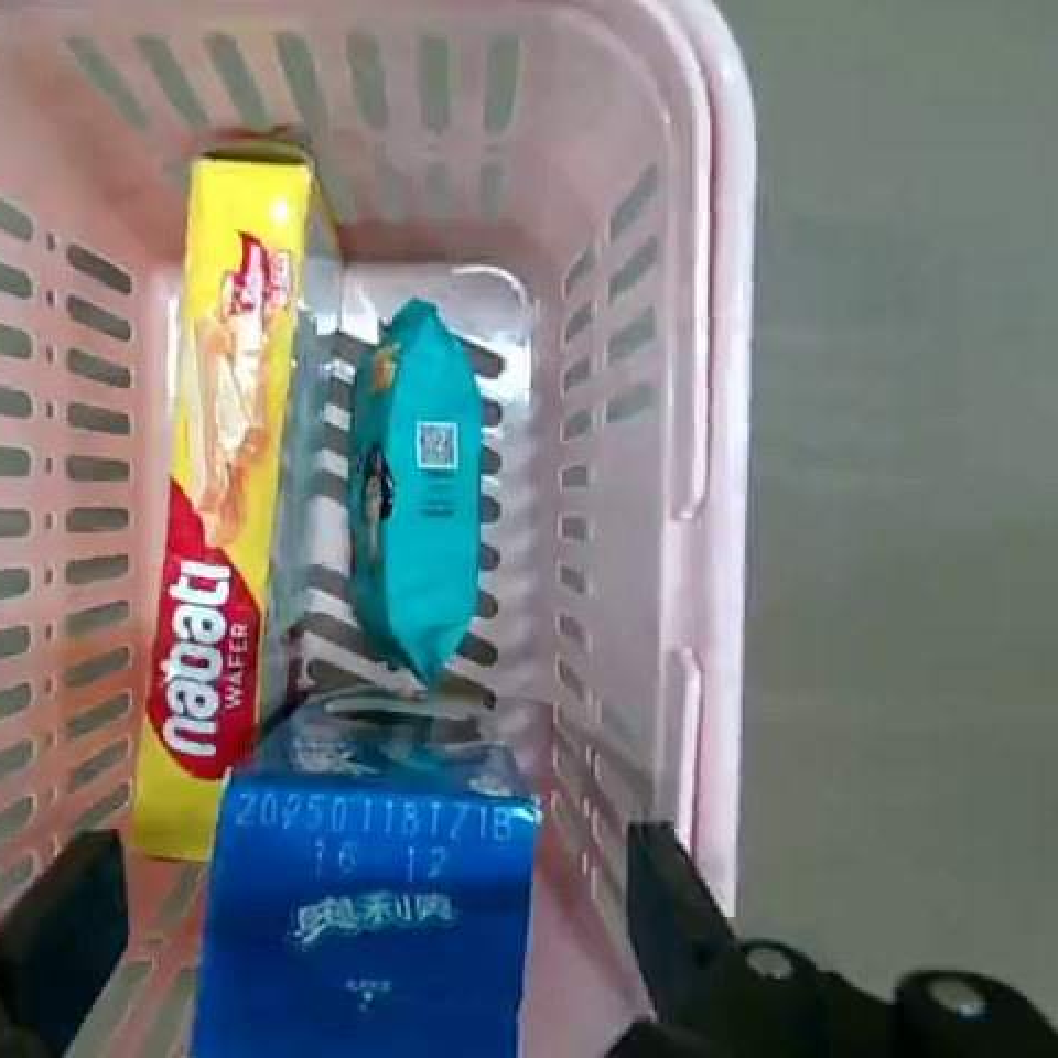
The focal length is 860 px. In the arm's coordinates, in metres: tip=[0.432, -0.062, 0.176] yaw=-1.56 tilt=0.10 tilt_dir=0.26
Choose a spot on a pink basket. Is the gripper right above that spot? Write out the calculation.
Pink basket: pixel (538, 164)
Where the gripper would land: (384, 831)
Gap right in the image ≈ 0.040 m
Gap up in the image ≈ 0.161 m
Image right, in the arm's axes = (cos(yaw), sin(yaw)) = (cos(-1.56), sin(-1.56)) = (0.011, -1.000)
Image up, in the arm's axes = (-sin(yaw), cos(yaw)) = (1.000, 0.011)
Move = gap right · image right + gap up · image up = 0.040 · (0.011, -1.000) + 0.161 · (1.000, 0.011) = (0.161, -0.038) m
New position = tip + move = (0.432, -0.062) + (0.161, -0.038) = (0.593, -0.100) m
Length of the move = √(0.161² + (-0.038)²) = 0.165 m
Lined up (within 0.02 m)? 0.165 ≥ 0.02, so no
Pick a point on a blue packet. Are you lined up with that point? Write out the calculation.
Blue packet: pixel (366, 926)
Where the gripper would land: (384, 831)
Gap right in the image ≈ -0.003 m
Gap up in the image ≈ -0.017 m
Image right, in the arm's axes = (cos(yaw), sin(yaw)) = (cos(-1.56), sin(-1.56)) = (0.011, -1.000)
Image up, in the arm's axes = (-sin(yaw), cos(yaw)) = (1.000, 0.011)
Move = gap right · image right + gap up · image up = -0.003 · (0.011, -1.000) + (-0.017) · (1.000, 0.011) = (-0.017, 0.003) m
New position = tip + move = (0.432, -0.062) + (-0.017, 0.003) = (0.415, -0.059) m
Length of the move = √((-0.017)² + 0.003²) = 0.017 m
Lined up (within 0.02 m)? 0.017 < 0.02, so yes
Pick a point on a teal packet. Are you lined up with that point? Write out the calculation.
Teal packet: pixel (415, 408)
Where the gripper would land: (384, 831)
Gap right in the image ≈ 0.001 m
Gap up in the image ≈ 0.092 m
Image right, in the arm's axes = (cos(yaw), sin(yaw)) = (cos(-1.56), sin(-1.56)) = (0.011, -1.000)
Image up, in the arm's axes = (-sin(yaw), cos(yaw)) = (1.000, 0.011)
Move = gap right · image right + gap up · image up = 0.001 · (0.011, -1.000) + 0.092 · (1.000, 0.011) = (0.092, 0.000) m
New position = tip + move = (0.432, -0.062) + (0.092, 0.000) = (0.524, -0.062) m
Length of the move = √(0.092² + 0.000²) = 0.092 m
Lined up (within 0.02 m)? 0.092 ≥ 0.02, so no
